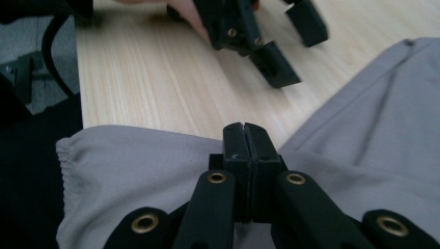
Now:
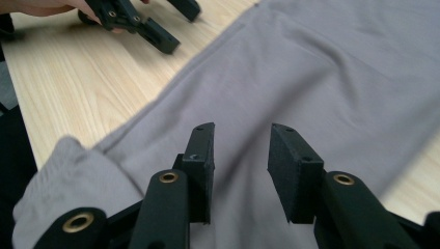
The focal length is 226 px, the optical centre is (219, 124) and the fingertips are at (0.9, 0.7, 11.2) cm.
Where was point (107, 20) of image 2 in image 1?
[221, 38]
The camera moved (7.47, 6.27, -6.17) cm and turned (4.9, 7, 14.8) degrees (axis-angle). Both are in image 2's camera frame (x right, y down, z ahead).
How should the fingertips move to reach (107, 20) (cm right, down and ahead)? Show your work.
Same point in image 1: (221, 38)
Lens distortion: small
With the camera's turn undone = (221, 38) rotated by (-4.9, -7, -14.8) degrees = (175, 64)
Shift in x = 175 - 107 = 68 px
Pixels from centre = 175 - 219 = -44 px
Depth = (focal length · move right - pixels from centre · move ahead) / shift = (226 · 7.47 - (-44) · (-6.17)) / 68 = (1688.22 - 271.48) / 68 = 1416.74 / 68 = 20.8 cm
Right of the camera ≈ -10.4 cm
Down from the camera ≈ -9.7 cm
From the fingertips = (right, down, depth) - fingertips = (-10.4, -9.7, 20.8) - (0.9, 0.7, 11.2) = (-11.3, -10.4, 9.6) cm
Between the fingers? no
